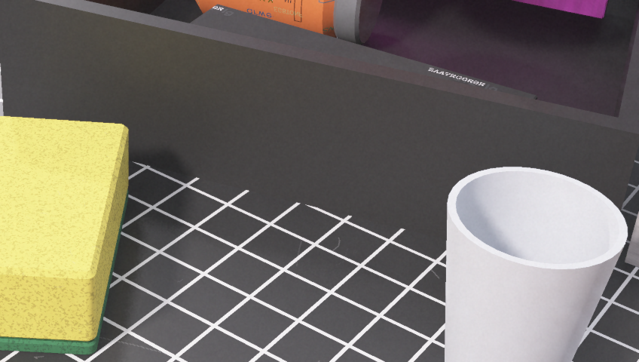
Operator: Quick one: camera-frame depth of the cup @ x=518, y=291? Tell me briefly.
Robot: Looks like 418 mm.
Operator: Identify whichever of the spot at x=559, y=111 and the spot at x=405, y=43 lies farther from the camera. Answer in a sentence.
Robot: It's the spot at x=405, y=43.
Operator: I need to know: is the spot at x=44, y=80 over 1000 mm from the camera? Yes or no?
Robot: no
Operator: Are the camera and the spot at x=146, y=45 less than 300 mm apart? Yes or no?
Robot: no
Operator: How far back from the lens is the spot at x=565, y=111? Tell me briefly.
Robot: About 508 mm.
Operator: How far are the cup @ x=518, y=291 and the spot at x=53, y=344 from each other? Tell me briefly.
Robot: About 179 mm, straight-line.
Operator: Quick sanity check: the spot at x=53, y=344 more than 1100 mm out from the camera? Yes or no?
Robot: no
